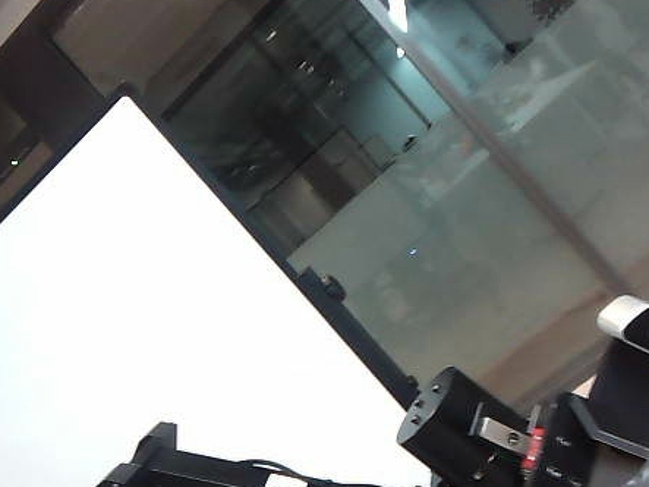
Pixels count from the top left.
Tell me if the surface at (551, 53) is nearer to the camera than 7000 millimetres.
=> yes
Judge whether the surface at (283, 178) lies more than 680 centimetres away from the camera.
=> no
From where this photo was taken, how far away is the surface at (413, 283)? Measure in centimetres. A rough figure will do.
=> 295 centimetres
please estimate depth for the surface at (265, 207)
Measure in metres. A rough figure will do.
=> 3.07 metres
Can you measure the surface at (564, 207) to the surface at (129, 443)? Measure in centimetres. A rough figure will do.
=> 222 centimetres
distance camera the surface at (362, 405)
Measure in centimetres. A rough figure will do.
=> 103 centimetres
